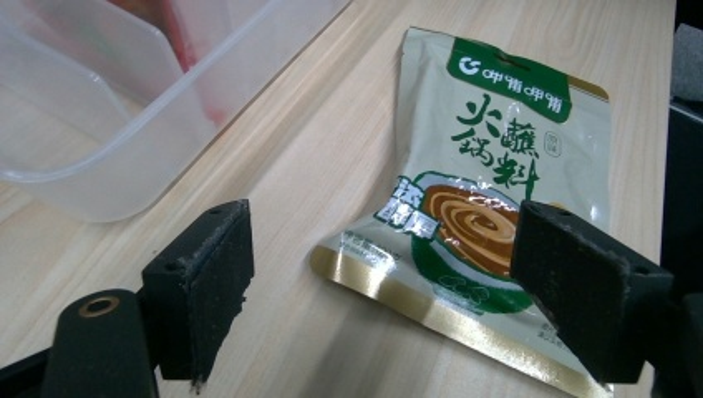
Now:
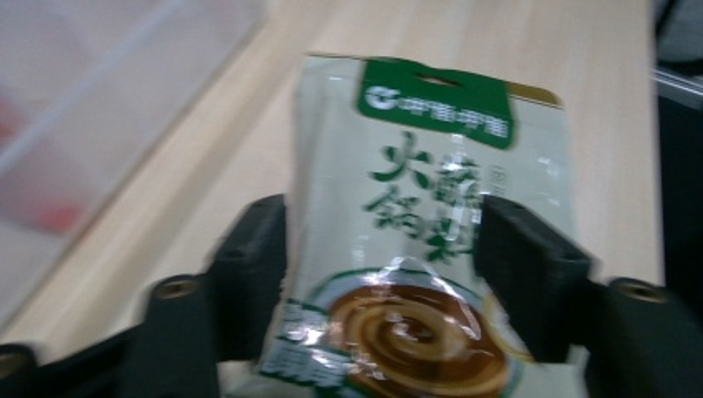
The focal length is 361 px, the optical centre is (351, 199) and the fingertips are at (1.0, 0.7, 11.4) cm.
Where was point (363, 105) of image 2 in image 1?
[455, 69]
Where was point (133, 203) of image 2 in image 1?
[252, 116]
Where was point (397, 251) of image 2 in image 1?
[473, 170]
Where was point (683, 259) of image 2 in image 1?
[685, 248]
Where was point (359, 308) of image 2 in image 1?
[445, 197]
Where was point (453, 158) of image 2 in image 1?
[517, 119]
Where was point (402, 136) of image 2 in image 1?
[481, 96]
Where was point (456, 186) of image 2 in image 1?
[519, 139]
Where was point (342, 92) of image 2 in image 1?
[440, 56]
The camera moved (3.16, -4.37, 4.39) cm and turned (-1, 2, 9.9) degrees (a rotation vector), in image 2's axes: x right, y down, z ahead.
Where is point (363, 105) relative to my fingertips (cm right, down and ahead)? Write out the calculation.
Same point in image 1: (455, 69)
Lens distortion: small
Without the rotation = (455, 69) rotated by (1, -2, -9.9) degrees = (418, 48)
Parallax in y = 48 - 105 = -57 px
Pixels from centre = 48 - 199 = -151 px
Depth = (focal length * move down - pixels from centre * move ahead) / parallax = (361 * (-4.37) - (-151) * 4.39) / (-57) = (-1577.57 - (-662.89)) / (-57) = -914.68 / (-57) = 16.0 cm
Right of the camera = (x - centre x) * depth / focal length = (363 - 351) * 16.0 / 361 = 0.5 cm
Down from the camera = (y - centre y) * depth / focal length = (105 - 199) * 16.0 / 361 = -4.2 cm
From the fingertips = (right, down, depth) - fingertips = (0.5, -4.2, 16.0) - (1.0, 0.7, 11.4) = (-0.5, -4.9, 4.6) cm
Would the fingertips close on that exact spot? no
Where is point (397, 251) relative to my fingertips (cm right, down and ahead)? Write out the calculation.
Same point in image 1: (473, 170)
Lens distortion: small
Without the rotation = (473, 170) rotated by (1, -2, -9.9) degrees = (452, 145)
Parallax in y = 145 - 251 = -106 px
Pixels from centre = 145 - 199 = -54 px
Depth = (focal length * move down - pixels from centre * move ahead) / parallax = (361 * (-4.37) - (-54) * 4.39) / (-106) = (-1577.57 - (-237.06)) / (-106) = -1340.51 / (-106) = 12.6 cm
Right of the camera = (x - centre x) * depth / focal length = (397 - 351) * 12.6 / 361 = 1.6 cm
Down from the camera = (y - centre y) * depth / focal length = (251 - 199) * 12.6 / 361 = 1.8 cm
From the fingertips = (right, down, depth) - fingertips = (1.6, 1.8, 12.6) - (1.0, 0.7, 11.4) = (0.6, 1.1, 1.2) cm
Would the fingertips close on that exact spot? maybe
